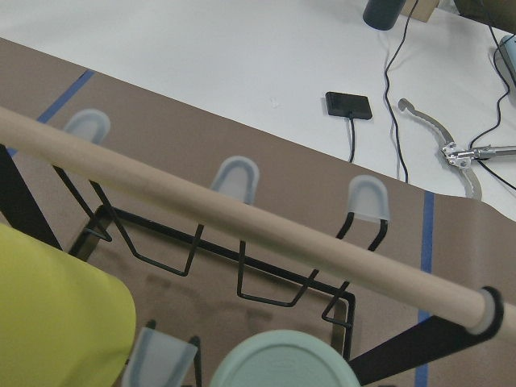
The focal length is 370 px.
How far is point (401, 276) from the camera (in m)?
0.137
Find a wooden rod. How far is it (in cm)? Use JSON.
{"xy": [405, 284], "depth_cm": 13.6}
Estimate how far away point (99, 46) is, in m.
0.609
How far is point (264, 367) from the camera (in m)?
0.137
